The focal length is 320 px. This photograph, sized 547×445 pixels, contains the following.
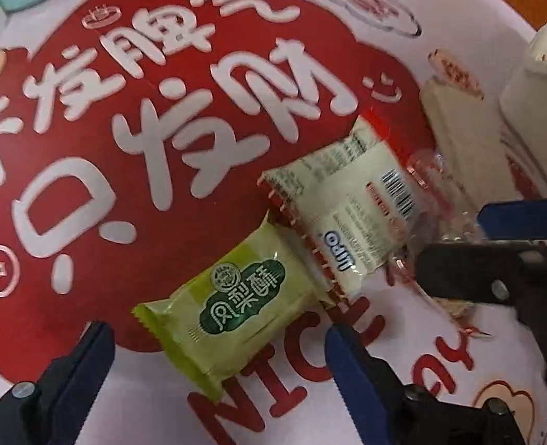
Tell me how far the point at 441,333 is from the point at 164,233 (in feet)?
0.476

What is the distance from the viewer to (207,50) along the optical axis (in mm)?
185

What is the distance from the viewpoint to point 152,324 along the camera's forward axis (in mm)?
111

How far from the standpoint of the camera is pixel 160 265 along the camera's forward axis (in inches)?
5.24

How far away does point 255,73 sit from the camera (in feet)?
0.591

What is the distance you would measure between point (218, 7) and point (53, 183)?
18.0 cm

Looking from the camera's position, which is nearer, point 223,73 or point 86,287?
point 86,287

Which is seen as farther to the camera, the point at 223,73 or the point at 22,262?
the point at 223,73

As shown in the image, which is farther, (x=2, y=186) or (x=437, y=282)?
(x=2, y=186)

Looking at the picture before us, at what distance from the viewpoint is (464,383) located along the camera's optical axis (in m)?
0.131

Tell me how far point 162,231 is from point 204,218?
2.0 cm

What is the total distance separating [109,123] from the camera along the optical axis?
156 mm

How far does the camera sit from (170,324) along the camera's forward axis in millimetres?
111

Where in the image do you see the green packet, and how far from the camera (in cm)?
(238,311), 11.5 cm

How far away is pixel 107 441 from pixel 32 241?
10.6cm

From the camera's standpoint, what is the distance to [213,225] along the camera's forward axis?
0.468 ft

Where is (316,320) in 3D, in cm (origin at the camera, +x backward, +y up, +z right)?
(-13.4, -4.2, 2.0)

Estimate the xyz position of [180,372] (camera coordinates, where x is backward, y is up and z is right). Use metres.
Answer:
(-0.118, -0.062, -0.037)
